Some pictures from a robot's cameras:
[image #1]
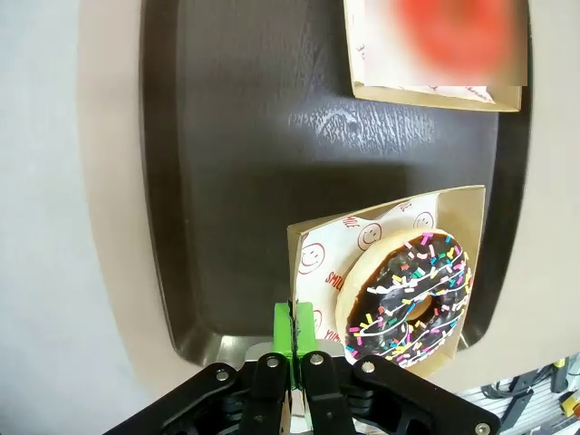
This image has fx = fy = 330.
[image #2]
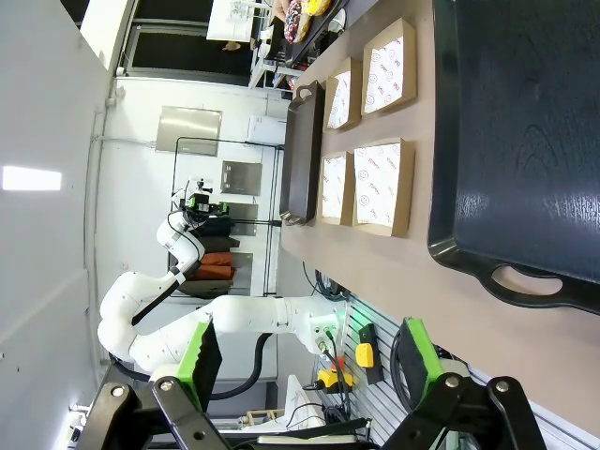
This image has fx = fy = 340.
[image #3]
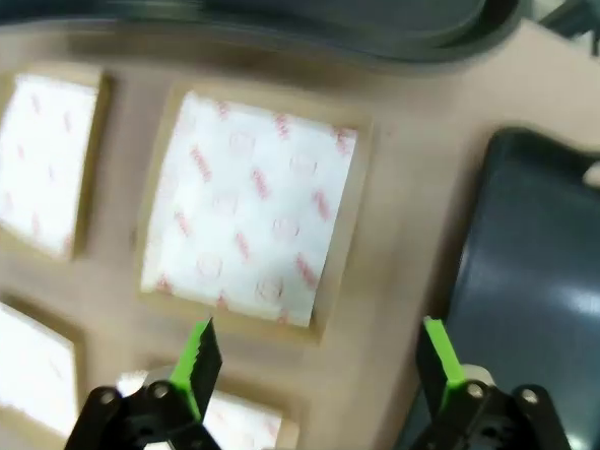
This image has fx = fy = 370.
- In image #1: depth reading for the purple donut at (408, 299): 15.7cm.
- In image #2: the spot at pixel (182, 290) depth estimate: 400.8cm.
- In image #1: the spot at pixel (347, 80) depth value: 21.3cm.
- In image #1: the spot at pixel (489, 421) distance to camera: 6.3cm.
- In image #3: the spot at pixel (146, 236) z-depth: 25.5cm.
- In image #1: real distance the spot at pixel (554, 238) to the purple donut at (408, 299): 24.3cm.
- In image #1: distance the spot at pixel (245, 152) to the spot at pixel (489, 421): 21.3cm.
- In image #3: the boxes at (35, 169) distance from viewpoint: 25.8cm.
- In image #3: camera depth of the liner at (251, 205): 25.1cm.
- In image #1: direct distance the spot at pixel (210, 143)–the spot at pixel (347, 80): 10.7cm.
